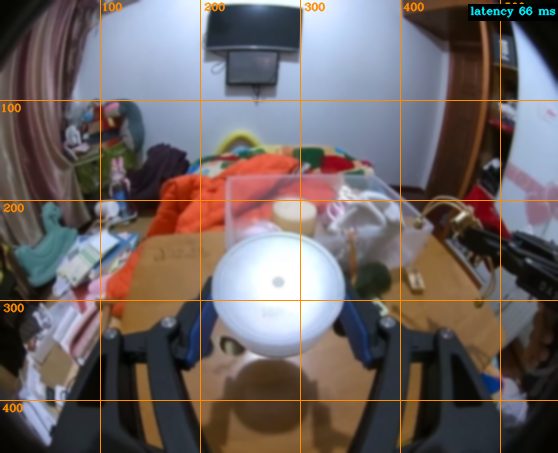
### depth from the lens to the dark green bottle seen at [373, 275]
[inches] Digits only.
8.4

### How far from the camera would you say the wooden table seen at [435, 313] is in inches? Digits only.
8.3

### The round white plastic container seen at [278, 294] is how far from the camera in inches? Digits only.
3.6

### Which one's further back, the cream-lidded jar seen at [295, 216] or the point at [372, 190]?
point at [372, 190]

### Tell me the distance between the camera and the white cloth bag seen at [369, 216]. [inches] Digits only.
8.9

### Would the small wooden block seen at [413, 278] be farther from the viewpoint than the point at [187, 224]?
no

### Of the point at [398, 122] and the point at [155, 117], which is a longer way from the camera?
point at [398, 122]

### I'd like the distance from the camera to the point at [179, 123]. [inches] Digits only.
60.0

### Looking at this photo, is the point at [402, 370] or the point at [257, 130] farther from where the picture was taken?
point at [257, 130]

